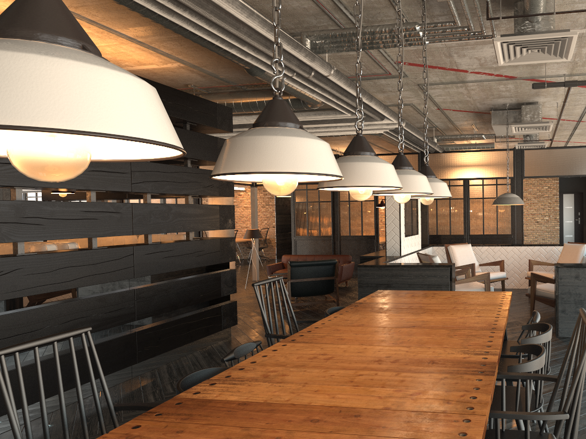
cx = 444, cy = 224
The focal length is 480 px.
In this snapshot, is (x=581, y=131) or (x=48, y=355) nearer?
(x=48, y=355)

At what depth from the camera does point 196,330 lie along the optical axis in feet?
16.6

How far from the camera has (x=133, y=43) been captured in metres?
4.50

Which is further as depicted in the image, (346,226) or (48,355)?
(346,226)

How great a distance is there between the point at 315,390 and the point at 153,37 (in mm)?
4096

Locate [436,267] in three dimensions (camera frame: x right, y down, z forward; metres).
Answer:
(-0.08, 0.52, 5.69)

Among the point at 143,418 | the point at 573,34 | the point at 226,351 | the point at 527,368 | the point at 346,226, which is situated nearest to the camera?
the point at 143,418

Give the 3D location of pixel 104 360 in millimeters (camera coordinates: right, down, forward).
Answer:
(-2818, 1137, 3956)

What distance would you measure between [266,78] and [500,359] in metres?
3.36

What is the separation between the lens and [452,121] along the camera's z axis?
28.1 feet

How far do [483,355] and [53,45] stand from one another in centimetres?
191

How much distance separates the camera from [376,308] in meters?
3.31

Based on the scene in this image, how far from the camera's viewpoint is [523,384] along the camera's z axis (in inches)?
129

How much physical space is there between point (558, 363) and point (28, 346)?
12.9ft

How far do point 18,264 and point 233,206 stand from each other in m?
2.49

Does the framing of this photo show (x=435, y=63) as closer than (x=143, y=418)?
No

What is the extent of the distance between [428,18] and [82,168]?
3.72m

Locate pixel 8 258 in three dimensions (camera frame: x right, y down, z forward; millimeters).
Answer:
(-2958, 234, 3237)

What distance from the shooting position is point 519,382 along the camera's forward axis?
2.32 meters

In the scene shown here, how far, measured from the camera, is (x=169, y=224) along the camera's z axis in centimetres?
469

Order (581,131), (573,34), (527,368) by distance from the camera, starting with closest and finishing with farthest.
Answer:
(527,368) → (573,34) → (581,131)

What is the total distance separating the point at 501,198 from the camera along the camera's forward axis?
23.5 ft

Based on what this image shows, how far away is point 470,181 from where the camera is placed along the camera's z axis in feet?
35.7
